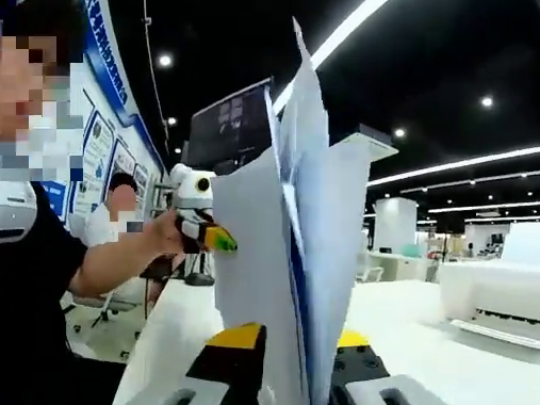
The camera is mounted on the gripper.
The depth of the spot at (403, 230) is 5.09 m.
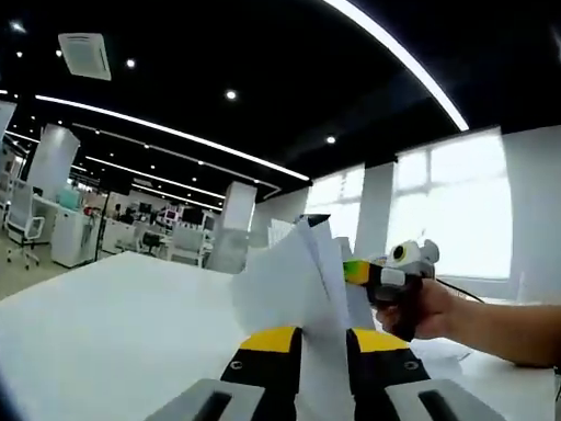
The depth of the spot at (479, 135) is 1.96 m.
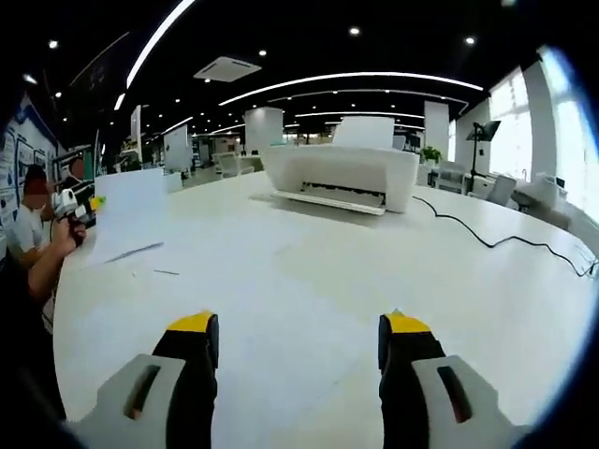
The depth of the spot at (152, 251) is 0.28 m.
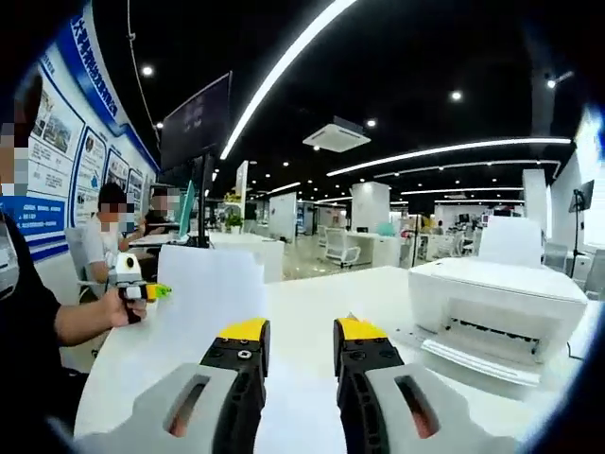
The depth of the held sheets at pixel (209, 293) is 0.29 m.
